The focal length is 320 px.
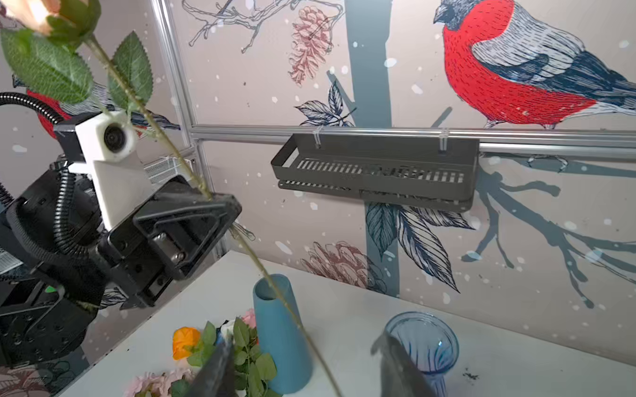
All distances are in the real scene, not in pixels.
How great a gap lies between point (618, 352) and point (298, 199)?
744 mm

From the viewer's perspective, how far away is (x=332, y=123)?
77.0cm

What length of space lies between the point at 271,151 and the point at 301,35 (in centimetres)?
30.8

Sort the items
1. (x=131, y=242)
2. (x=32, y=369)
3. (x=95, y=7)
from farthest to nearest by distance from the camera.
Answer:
(x=32, y=369), (x=131, y=242), (x=95, y=7)

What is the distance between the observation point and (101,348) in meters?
0.848

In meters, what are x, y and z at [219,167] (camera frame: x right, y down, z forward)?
(-0.321, -0.098, 1.018)

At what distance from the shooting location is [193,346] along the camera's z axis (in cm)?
74.3

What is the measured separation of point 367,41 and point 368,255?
0.505 m

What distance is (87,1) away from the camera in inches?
6.98

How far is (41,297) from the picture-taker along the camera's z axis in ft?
0.962

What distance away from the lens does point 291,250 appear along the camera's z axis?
1.012 m

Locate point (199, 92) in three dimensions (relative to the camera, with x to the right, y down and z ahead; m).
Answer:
(-0.356, -0.300, 0.921)

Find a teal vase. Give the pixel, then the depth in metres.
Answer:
(280, 334), 0.600 metres

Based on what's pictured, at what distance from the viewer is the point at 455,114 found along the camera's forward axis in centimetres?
63.1

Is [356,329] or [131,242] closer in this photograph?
[131,242]

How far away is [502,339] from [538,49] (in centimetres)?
55.0

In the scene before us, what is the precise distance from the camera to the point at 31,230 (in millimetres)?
263

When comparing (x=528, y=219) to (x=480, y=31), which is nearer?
(x=480, y=31)
